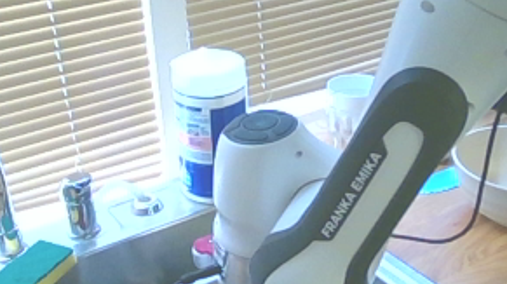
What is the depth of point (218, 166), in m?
0.640
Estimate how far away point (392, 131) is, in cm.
46.7
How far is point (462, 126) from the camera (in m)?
0.464
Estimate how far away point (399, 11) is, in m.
0.488
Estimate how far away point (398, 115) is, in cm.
46.1
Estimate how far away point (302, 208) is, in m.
0.581
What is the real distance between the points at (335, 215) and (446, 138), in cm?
9.9
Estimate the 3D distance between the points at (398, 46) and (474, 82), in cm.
5.6
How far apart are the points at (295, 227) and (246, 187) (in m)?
0.103
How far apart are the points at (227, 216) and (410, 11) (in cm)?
27.7
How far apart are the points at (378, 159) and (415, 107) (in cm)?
4.6
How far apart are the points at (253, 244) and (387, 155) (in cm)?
22.4
